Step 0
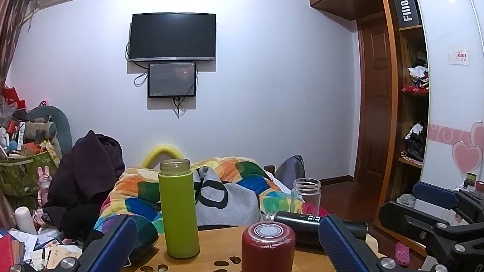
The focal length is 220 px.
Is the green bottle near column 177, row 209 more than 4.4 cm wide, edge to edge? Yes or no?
yes
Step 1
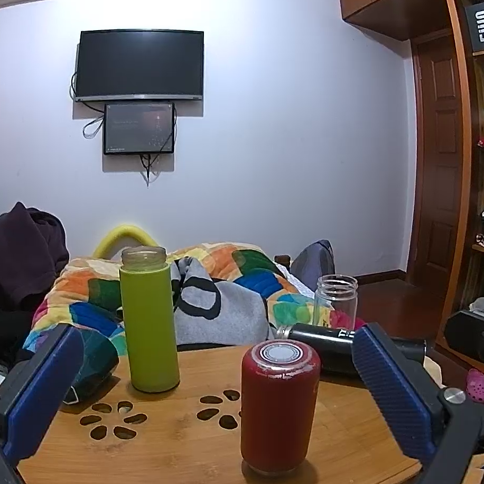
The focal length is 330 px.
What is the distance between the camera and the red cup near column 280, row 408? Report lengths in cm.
The depth at the red cup near column 280, row 408 is 20.9 cm.
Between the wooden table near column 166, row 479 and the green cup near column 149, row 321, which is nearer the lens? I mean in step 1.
Between the green cup near column 149, row 321 and the wooden table near column 166, row 479, the one more in the foreground is the wooden table.
